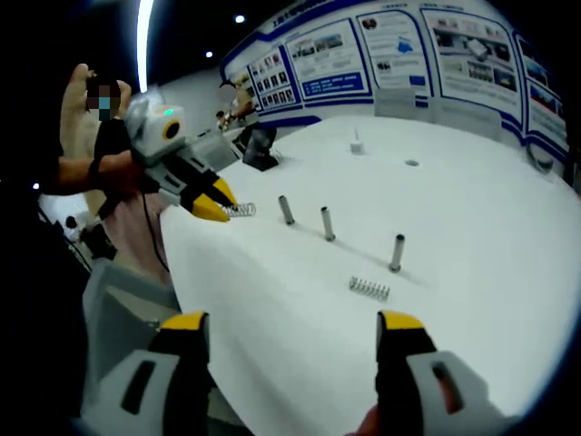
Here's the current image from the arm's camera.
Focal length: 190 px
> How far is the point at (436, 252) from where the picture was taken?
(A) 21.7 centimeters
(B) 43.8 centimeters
A
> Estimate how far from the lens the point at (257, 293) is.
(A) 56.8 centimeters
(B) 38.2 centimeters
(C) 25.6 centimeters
C
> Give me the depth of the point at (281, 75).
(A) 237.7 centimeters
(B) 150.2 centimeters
A
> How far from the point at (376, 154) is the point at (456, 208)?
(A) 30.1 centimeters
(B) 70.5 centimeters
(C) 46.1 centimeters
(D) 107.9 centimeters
A
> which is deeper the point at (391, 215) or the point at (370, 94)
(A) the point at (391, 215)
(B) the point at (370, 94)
B
